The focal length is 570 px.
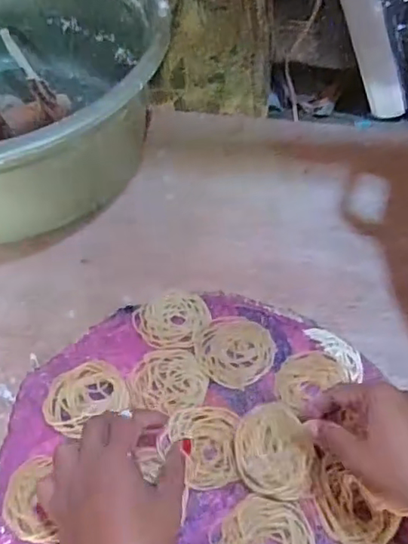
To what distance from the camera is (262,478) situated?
0.463 metres

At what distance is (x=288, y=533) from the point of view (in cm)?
44.1

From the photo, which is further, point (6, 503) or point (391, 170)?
point (391, 170)

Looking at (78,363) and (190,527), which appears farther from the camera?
(78,363)

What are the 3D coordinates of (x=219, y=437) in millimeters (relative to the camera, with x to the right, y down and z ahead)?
(13, 141, 488)

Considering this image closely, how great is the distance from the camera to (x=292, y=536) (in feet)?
1.442

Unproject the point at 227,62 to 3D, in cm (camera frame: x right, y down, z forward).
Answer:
(3.2, -28.9, 78.2)

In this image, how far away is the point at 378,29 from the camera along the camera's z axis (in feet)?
2.413

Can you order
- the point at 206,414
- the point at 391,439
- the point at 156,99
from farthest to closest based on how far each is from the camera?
the point at 156,99, the point at 206,414, the point at 391,439

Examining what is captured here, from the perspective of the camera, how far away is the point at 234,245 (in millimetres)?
627

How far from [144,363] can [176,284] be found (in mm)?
100

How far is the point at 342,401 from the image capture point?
1.448 feet

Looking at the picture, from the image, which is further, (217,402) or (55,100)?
(55,100)

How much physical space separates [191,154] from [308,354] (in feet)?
1.058

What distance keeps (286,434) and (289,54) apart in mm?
626

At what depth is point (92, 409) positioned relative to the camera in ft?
1.632

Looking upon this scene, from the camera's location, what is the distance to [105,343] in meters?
0.539

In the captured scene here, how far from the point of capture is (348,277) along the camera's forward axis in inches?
23.34

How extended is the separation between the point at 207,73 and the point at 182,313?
0.401 m

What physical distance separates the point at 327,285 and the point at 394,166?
205mm

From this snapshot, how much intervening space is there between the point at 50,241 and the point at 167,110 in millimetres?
301

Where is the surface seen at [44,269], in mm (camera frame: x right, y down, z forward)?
(-170, -3, 608)

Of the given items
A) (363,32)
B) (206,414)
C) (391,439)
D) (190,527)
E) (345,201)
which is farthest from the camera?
(363,32)
